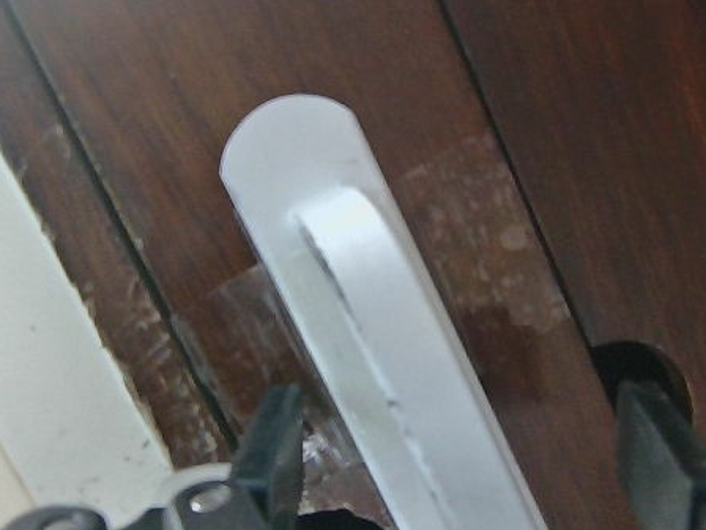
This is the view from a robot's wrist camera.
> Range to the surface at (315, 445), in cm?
15.9 centimeters
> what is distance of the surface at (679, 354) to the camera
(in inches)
6.8 inches
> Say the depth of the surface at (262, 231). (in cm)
14.9 centimeters
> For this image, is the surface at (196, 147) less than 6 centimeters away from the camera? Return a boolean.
false
